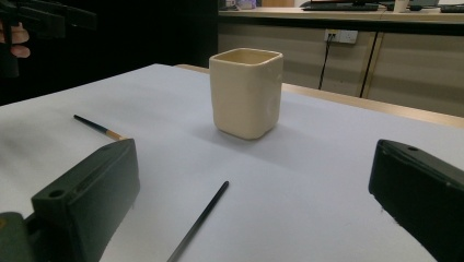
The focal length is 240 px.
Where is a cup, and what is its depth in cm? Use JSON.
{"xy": [245, 68], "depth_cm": 28.2}
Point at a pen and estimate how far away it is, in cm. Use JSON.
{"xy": [181, 247], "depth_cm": 19.9}
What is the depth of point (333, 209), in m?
0.230
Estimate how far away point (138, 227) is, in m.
0.219
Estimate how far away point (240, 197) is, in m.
0.248
